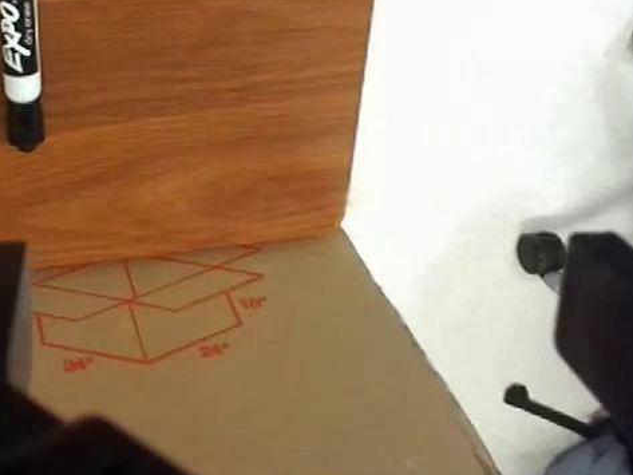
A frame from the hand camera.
### Give me the range from the camera to the surface at (43, 371). Reply in plain English.
As far as I can tell, the surface at (43, 371) is 18.0 inches from the camera.

### The brown wooden table located at (196, 117) from the marker located at (16, 8), distance? Reply in plain English.
The Euclidean distance from the brown wooden table located at (196, 117) to the marker located at (16, 8) measures 4.4 inches.

### The brown wooden table located at (196, 117) nearer to the lens than the marker located at (16, 8)? Answer yes or no.
No

